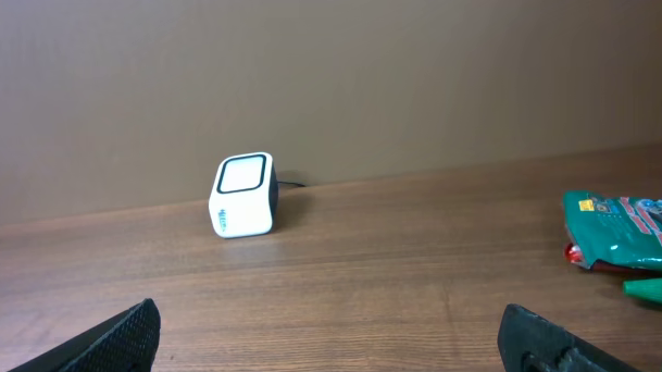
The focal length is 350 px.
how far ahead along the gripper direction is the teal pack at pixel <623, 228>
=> The teal pack at pixel <623, 228>: 22.2 centimeters.
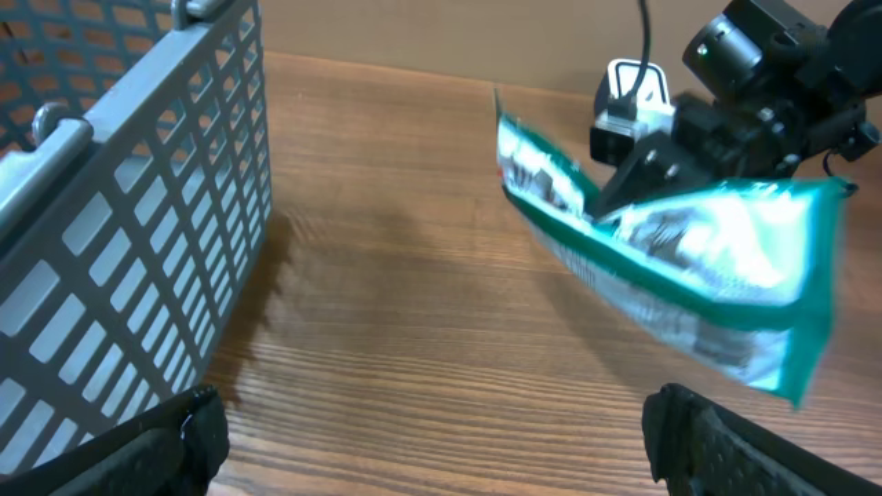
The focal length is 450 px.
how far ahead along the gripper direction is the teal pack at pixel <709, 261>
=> The teal pack at pixel <709, 261>: 14.6 centimeters.
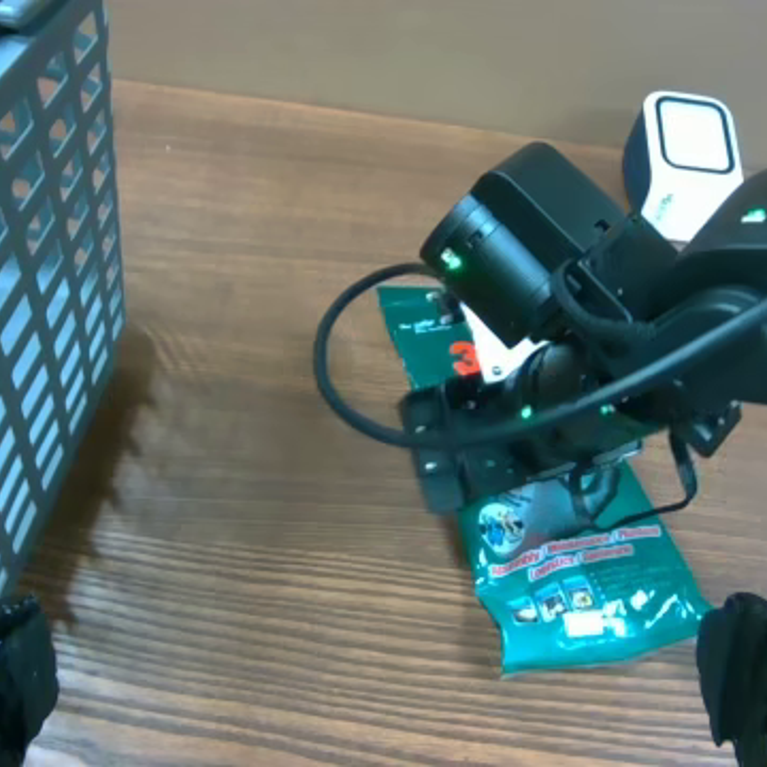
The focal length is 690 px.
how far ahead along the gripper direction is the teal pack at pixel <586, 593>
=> The teal pack at pixel <586, 593>: 22.8 centimeters.
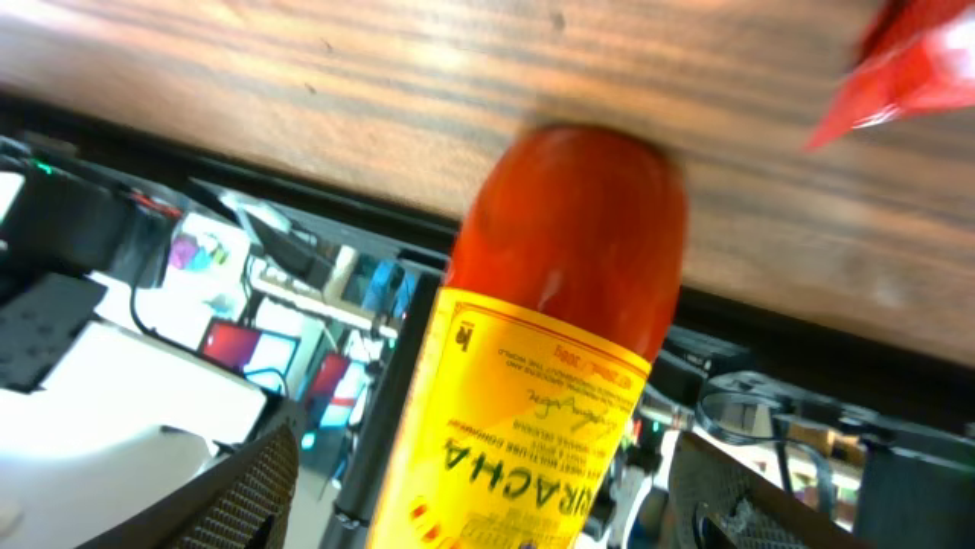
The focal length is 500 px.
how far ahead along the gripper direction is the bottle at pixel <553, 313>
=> The bottle at pixel <553, 313>: 2.8 centimeters.
